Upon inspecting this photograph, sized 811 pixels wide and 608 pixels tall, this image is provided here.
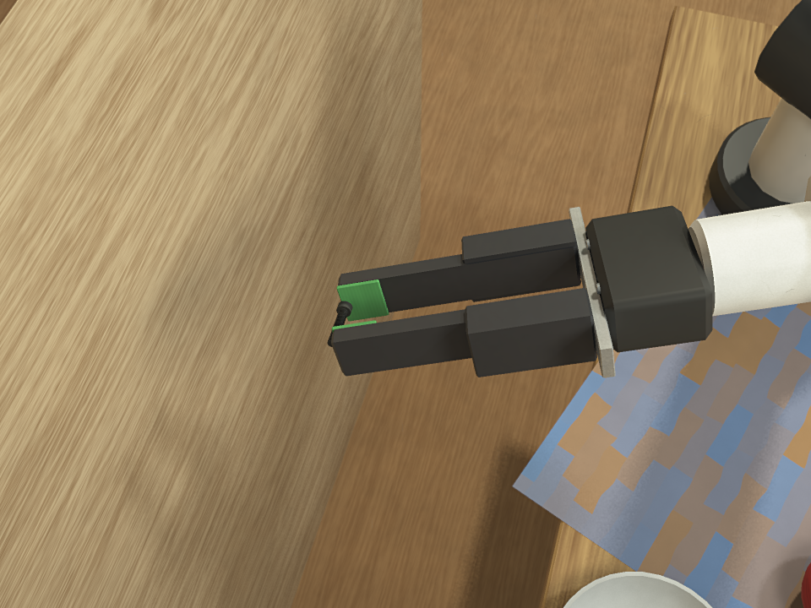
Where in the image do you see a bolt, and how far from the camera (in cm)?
[343,312], 44.8 cm

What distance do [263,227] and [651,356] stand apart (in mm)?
355

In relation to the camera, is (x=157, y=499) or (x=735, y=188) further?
(x=735, y=188)

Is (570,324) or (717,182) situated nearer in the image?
(570,324)

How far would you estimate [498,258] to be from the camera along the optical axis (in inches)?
17.20

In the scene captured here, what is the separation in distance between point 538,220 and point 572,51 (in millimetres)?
428

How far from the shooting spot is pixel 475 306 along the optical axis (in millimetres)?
409

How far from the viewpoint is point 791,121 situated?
2.409 ft

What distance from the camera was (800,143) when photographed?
0.739m

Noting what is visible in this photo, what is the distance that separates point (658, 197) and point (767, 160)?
0.105 metres

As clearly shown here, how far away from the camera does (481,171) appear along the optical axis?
5.393 ft

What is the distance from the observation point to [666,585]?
2.091 ft

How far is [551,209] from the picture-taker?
63.09 inches

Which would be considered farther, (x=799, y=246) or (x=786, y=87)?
(x=786, y=87)

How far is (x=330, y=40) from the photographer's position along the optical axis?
77.1cm

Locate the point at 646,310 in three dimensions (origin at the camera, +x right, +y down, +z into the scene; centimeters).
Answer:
(10.8, 0.3, 38.8)

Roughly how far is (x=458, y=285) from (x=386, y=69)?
611mm

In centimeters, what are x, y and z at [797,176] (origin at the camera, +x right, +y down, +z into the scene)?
(34.5, -11.3, 76.7)
